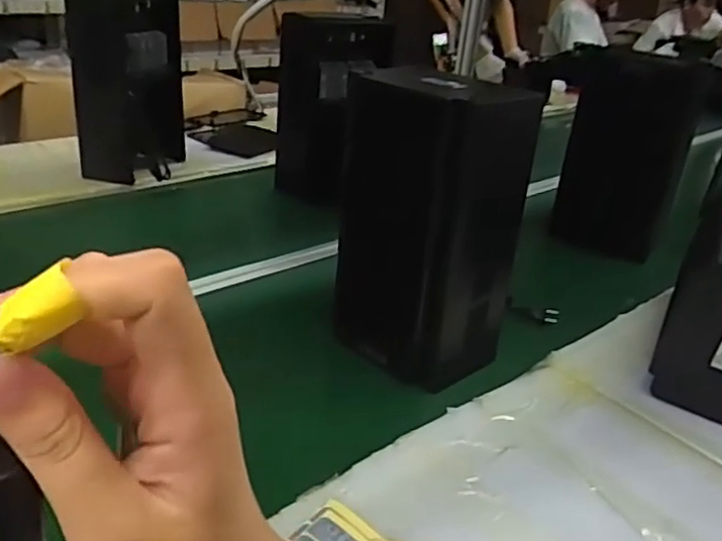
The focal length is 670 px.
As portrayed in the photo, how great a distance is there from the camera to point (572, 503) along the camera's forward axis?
689mm

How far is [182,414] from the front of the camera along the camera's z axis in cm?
17.6

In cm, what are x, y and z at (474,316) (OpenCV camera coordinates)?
(13.7, 5.6, 80.7)

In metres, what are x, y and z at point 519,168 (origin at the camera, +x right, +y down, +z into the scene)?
(0.176, -0.114, 0.741)

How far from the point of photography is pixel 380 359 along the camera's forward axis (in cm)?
86.2

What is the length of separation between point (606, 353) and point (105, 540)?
804 mm

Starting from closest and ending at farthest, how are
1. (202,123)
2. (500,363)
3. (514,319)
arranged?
1. (500,363)
2. (514,319)
3. (202,123)

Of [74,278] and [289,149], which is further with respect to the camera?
[289,149]

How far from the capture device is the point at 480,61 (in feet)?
6.814

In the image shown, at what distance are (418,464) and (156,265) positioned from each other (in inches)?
21.84

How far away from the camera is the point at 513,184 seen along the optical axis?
74.4 centimetres

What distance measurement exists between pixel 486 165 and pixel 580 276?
69.3 centimetres

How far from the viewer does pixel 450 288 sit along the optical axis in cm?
74.9

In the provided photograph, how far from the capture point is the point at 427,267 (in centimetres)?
75.8

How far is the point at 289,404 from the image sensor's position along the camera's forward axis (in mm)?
864

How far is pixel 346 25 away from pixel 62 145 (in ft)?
2.187

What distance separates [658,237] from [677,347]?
47.0 centimetres

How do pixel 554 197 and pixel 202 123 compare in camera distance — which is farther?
pixel 202 123

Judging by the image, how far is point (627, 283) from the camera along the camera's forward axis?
4.184ft

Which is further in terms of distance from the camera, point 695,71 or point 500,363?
point 695,71

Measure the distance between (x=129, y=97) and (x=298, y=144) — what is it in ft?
1.073

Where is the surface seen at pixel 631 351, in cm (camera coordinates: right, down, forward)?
(35.4, 10.6, 87.5)

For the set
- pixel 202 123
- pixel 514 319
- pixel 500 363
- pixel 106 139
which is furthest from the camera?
pixel 202 123
